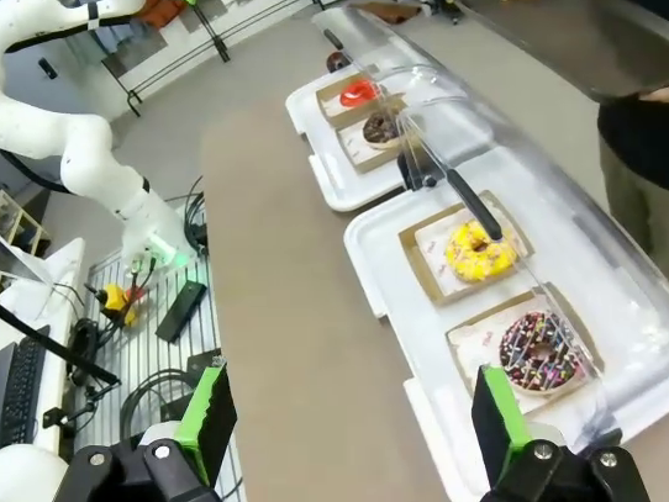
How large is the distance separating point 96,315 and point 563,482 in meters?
1.19

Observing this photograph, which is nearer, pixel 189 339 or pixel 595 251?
pixel 595 251

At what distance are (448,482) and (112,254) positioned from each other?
1.12 m

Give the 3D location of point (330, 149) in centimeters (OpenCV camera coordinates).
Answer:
(-0.8, -19.3, 83.8)

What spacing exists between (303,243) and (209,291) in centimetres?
35.5

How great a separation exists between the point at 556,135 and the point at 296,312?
165.3cm

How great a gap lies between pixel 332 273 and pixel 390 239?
0.10m

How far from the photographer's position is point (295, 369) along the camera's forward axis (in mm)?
594

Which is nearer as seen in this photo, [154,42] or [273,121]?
[273,121]

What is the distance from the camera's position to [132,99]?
4286mm

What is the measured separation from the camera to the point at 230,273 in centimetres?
76.4

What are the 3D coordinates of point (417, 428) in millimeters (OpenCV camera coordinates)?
(96, 203, 480)

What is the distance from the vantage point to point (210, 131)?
114.3 centimetres

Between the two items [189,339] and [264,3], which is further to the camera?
[264,3]

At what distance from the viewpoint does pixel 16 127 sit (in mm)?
760

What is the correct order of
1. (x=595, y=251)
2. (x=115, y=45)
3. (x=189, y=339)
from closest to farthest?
1. (x=595, y=251)
2. (x=189, y=339)
3. (x=115, y=45)

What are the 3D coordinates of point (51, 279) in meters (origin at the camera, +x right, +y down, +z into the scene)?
(-0.820, 0.080, 1.118)

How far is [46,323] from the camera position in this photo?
41.65 inches

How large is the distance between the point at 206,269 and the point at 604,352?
84.7 cm

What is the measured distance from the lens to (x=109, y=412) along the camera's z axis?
868 millimetres

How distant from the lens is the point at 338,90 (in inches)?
37.72

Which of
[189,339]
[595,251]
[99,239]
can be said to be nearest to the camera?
[595,251]

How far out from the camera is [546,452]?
0.10m
